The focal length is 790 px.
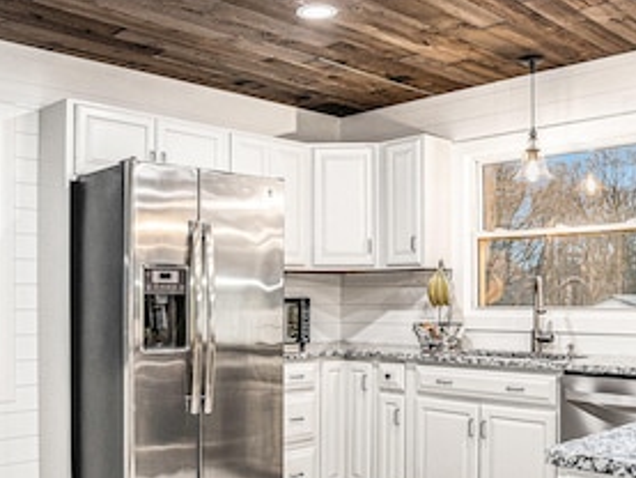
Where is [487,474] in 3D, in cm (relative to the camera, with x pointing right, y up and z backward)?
(88, -122, -399)

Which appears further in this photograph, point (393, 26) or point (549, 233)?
point (549, 233)

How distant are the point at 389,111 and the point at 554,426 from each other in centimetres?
258

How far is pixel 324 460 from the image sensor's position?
180 inches

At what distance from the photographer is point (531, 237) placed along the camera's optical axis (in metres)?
4.71

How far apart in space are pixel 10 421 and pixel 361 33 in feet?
8.56

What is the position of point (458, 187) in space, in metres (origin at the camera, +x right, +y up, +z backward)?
(0.88, 0.32, -5.01)

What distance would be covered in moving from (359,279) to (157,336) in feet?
6.81

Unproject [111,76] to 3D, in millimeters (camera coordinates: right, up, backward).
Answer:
(-1153, 893, -4444)

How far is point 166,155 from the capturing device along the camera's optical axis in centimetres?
421

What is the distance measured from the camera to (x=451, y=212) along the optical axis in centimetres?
500

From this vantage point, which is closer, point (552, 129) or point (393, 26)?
point (393, 26)

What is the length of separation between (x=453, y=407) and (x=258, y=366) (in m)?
1.09

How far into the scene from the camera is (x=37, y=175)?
4.07 metres

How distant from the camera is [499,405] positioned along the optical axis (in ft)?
13.0

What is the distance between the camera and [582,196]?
452cm

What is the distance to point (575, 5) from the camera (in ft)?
11.7

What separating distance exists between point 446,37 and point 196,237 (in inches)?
63.0

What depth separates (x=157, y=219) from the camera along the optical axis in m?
3.59

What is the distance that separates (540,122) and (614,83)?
1.51ft
